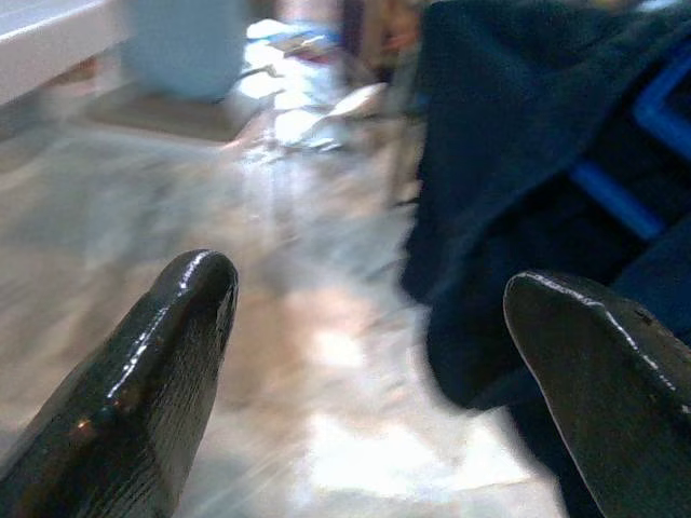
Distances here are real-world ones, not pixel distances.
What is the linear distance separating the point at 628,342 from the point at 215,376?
74 mm

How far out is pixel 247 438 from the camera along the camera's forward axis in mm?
819

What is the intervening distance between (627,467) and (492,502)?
0.865 m

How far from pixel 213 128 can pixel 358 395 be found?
615mm

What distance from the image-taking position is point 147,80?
0.952 metres

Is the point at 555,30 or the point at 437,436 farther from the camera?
the point at 437,436

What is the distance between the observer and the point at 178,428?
7.1 cm

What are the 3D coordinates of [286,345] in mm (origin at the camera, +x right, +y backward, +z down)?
(-138, -968, 194)

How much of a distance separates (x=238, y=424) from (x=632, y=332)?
86.2cm

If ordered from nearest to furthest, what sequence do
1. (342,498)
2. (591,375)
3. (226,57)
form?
1. (591,375)
2. (342,498)
3. (226,57)

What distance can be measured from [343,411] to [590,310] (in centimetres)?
85.6

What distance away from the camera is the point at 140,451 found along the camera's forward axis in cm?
6.1

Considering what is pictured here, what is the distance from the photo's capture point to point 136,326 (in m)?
0.067

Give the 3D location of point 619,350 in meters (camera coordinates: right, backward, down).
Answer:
(0.042, -0.068, 0.014)

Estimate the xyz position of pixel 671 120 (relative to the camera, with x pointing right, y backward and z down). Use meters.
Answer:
(0.153, -0.209, -0.065)

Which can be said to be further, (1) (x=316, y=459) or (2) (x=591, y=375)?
(1) (x=316, y=459)

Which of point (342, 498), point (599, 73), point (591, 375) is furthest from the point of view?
point (342, 498)

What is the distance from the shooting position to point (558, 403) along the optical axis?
0.276 ft

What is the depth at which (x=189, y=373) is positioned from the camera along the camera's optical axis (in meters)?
0.072

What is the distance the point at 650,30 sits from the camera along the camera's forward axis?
0.666ft

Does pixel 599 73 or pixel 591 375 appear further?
pixel 599 73

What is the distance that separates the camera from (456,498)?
0.792 meters

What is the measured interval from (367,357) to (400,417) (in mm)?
148
